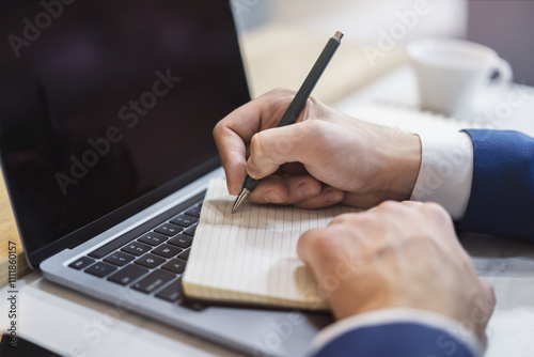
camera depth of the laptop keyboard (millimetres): 580
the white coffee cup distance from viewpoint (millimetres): 861
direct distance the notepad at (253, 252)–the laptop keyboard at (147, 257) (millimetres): 75
